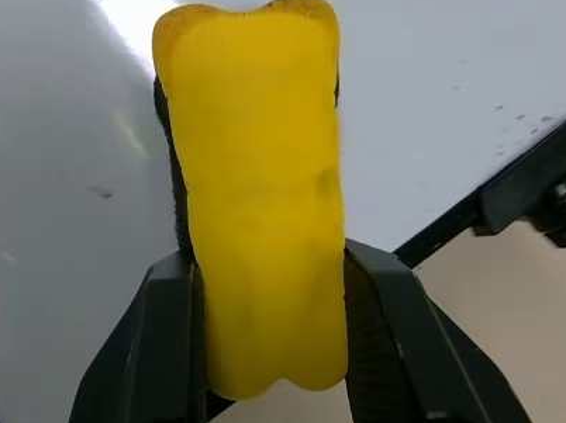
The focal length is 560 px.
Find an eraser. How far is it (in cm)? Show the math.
Location: (255, 160)
Edge pixels: (243, 12), (277, 380)
Size in the image = √((277 − 243)² + (380 − 12)²) = 370 px
True size ≈ 6.3 cm
Depth = focal length × true size ÷ size in the image = 560 × 6.3 ÷ 370 = 9.5 cm
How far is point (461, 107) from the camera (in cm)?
12.8
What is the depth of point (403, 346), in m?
0.069
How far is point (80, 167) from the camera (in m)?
0.121
